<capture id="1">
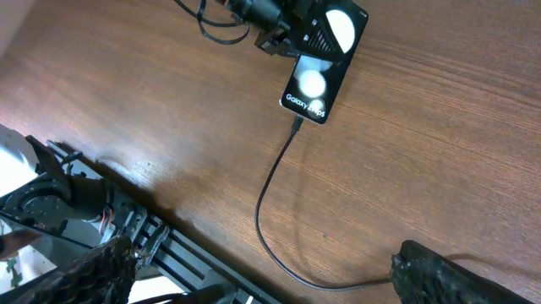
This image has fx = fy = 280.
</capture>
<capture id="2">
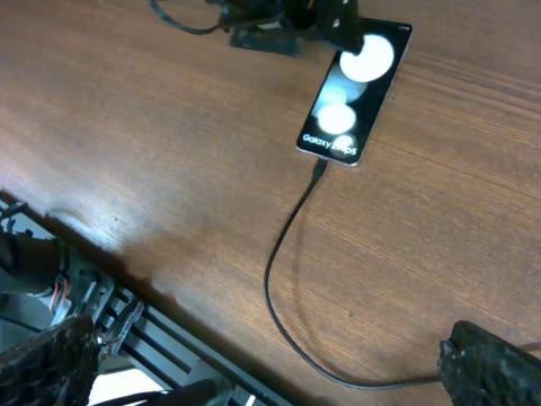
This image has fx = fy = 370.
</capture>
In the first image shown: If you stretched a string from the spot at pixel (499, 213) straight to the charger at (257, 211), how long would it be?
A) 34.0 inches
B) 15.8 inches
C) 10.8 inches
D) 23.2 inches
C
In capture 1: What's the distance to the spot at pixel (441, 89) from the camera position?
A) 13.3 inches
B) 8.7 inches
A
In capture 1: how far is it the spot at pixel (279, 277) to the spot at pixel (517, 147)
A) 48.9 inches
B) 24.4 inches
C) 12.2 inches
C
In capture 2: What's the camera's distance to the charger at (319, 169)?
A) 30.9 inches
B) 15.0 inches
B
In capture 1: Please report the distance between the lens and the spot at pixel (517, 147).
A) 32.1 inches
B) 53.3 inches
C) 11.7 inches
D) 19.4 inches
C
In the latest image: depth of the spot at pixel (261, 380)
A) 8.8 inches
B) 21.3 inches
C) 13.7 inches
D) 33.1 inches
C
